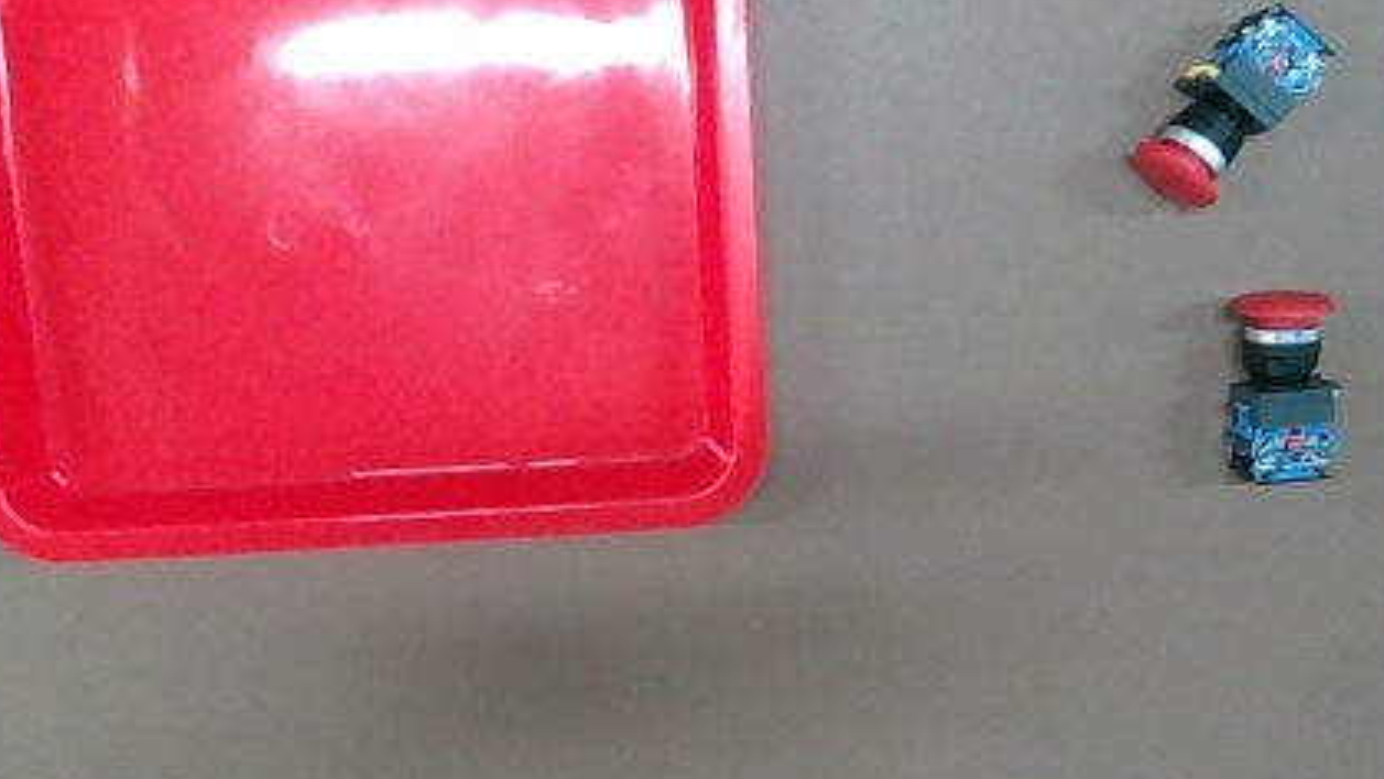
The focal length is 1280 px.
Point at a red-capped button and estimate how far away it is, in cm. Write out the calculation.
Position in the image: (1177, 173)
Endpoints: (1140, 145), (1214, 201)
Size in pixels = sqrt((1214 - 1140)^2 + (201 - 145)^2) = 93 px
Actual size ≈ 3.7 cm
Distance = focal length * actual size / size in pixels = 1280 * 3.7 / 93 = 50.9 cm
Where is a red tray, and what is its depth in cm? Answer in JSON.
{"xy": [341, 196], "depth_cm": 53.3}
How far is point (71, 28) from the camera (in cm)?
52.0
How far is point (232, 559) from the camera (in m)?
0.56
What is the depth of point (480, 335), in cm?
54.4
